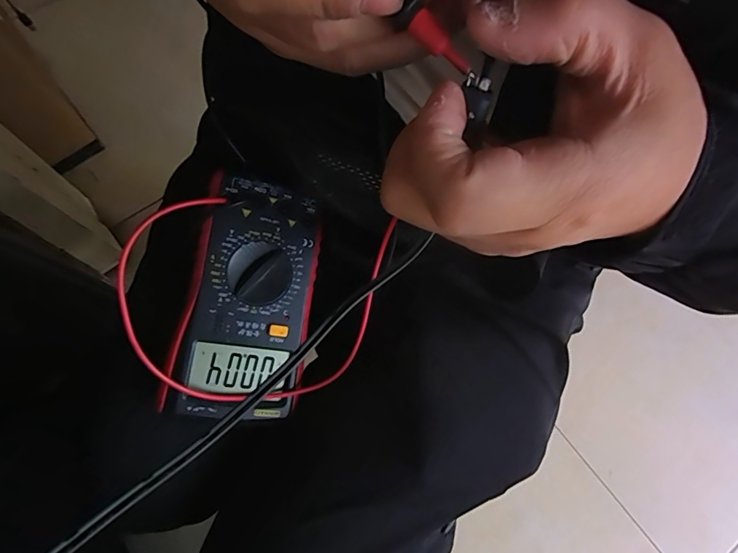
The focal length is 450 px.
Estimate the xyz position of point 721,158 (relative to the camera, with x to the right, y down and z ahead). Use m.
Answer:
(0.120, -0.040, 0.153)

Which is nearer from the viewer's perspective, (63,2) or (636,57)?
(636,57)

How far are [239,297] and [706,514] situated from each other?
942mm

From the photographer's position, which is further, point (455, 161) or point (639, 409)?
point (639, 409)

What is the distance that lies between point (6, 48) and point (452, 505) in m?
0.87

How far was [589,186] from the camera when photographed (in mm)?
127

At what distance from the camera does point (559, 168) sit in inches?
4.93

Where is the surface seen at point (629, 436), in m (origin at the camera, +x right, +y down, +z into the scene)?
(0.477, 0.293, 0.828)

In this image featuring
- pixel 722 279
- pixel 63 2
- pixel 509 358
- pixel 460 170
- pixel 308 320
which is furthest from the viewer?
pixel 63 2

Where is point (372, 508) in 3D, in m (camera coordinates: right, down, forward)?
(0.002, 0.139, 0.270)

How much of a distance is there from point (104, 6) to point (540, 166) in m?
1.31

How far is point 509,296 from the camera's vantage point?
0.950 ft

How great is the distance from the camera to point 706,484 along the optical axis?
2.677 feet

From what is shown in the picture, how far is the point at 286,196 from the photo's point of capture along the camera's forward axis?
0.31 m

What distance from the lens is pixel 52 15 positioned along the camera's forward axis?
0.98 m

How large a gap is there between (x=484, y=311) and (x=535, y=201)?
17.1cm

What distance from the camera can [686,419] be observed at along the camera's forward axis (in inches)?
33.70

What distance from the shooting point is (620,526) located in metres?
0.79

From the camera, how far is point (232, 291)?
0.29m

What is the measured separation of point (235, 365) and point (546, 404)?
20.7 cm

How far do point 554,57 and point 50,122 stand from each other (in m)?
0.94

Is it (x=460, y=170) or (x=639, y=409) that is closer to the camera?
(x=460, y=170)

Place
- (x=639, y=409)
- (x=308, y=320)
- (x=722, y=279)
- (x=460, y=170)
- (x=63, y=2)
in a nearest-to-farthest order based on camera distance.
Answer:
(x=460, y=170), (x=722, y=279), (x=308, y=320), (x=639, y=409), (x=63, y=2)
